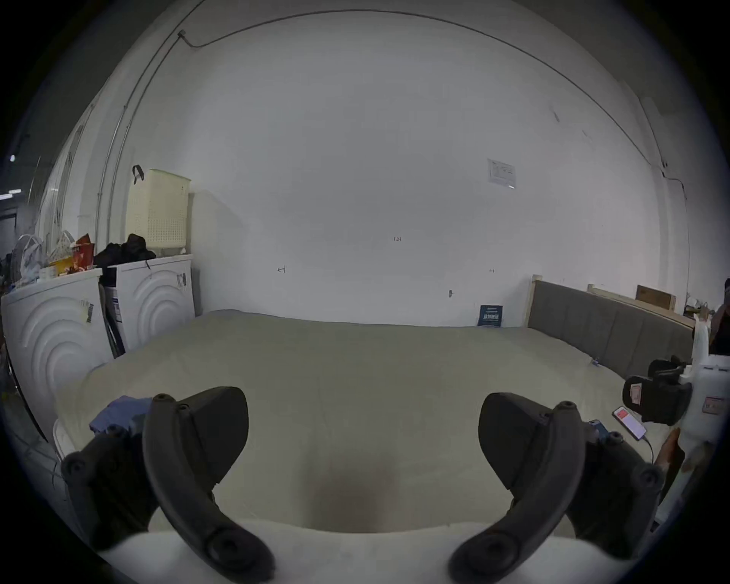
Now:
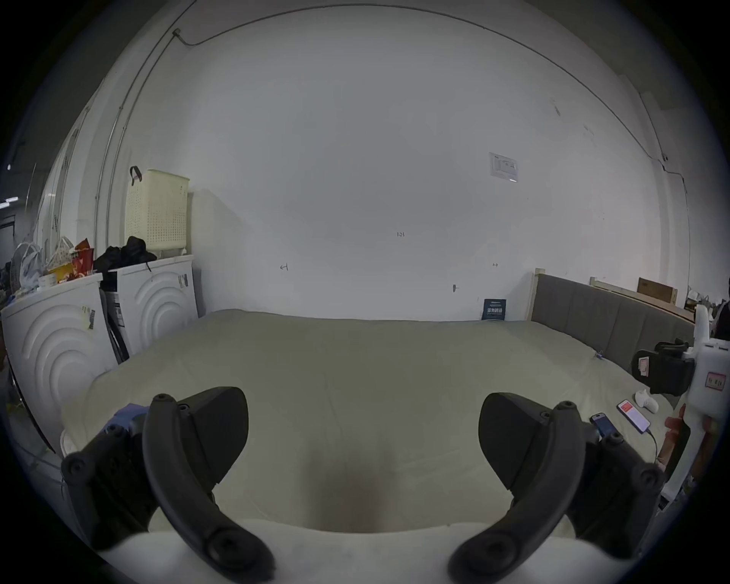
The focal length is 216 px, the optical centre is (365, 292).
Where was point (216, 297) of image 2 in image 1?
[214, 297]
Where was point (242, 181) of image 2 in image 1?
[243, 183]
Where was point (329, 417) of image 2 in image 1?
[319, 417]
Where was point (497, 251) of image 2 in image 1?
[494, 257]
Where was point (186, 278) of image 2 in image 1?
[184, 277]
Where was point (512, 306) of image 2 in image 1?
[509, 312]
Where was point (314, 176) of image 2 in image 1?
[313, 179]
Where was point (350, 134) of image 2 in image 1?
[350, 138]
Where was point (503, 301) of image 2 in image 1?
[499, 307]
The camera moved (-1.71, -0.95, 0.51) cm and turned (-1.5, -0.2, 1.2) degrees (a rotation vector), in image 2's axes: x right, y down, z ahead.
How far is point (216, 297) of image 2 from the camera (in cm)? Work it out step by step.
Match in image 1: (214, 297)
Lens distortion: too large to triangulate
Depth by eye ≈ 119.1 cm
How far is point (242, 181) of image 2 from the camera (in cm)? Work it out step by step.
Match in image 1: (243, 183)
Lens distortion: too large to triangulate
Depth by eye ≈ 103.2 cm
